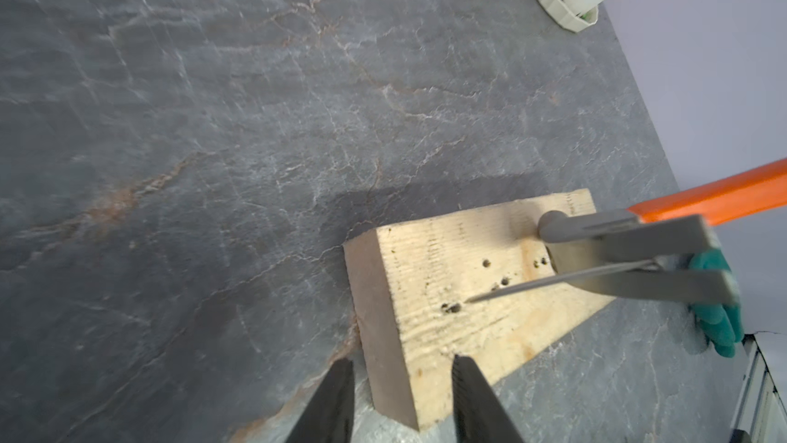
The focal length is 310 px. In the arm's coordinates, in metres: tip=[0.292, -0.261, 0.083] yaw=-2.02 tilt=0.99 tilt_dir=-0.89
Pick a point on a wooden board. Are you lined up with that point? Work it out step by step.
Wooden board: pixel (419, 265)
Where the gripper would land if lowered straight down: (323, 363)
Offset right in the image ≈ 0.027 m
Offset up in the image ≈ 0.039 m
Image right, in the arm's axes = (cos(yaw), sin(yaw)) = (cos(-2.02), sin(-2.02)) = (-0.434, -0.901)
Image up, in the arm's axes = (-sin(yaw), cos(yaw)) = (0.901, -0.434)
Move = offset right × image right + offset up × image up = 0.027 × (-0.434, -0.901) + 0.039 × (0.901, -0.434) = (0.023, -0.041) m
Target = tip + move = (0.292, -0.261) + (0.023, -0.041) = (0.315, -0.302) m
Length of the move = √(0.023² + (-0.041)²) = 0.047 m
Lined up (within 0.02 m)? 0.047 ≥ 0.02, so no
